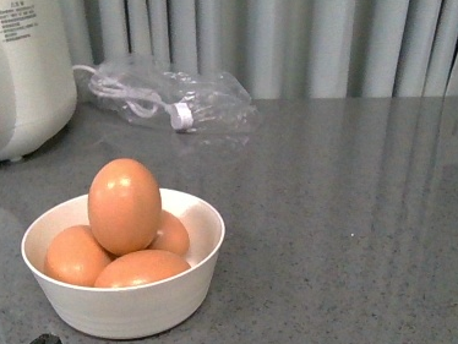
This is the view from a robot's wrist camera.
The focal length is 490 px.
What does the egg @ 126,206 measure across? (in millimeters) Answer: approx. 43 mm
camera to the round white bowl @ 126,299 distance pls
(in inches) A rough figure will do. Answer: approx. 10 in
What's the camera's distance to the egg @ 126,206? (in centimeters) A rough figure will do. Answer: approx. 27 cm
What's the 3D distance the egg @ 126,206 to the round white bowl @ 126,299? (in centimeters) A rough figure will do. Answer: approx. 5 cm
